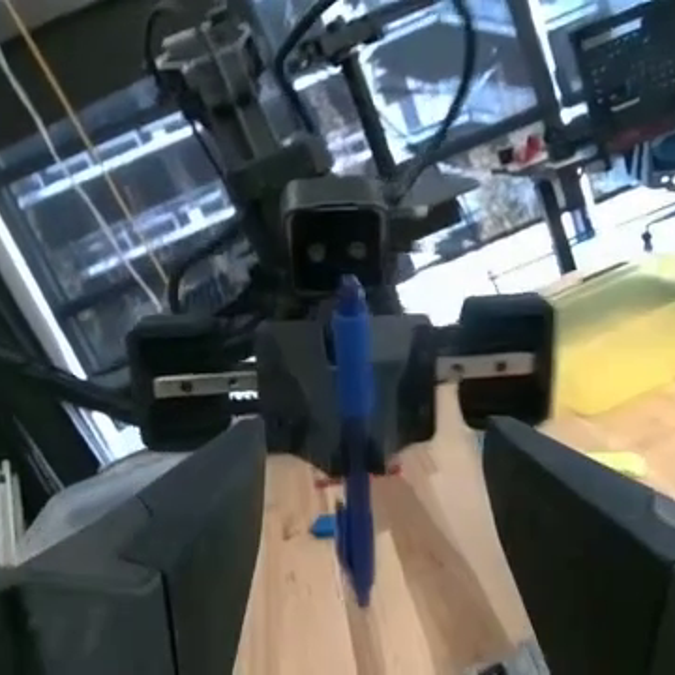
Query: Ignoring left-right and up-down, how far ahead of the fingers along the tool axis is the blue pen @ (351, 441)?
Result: 3.2 in forward.
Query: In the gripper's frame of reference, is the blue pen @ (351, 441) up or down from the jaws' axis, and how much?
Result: 1.9 in down.
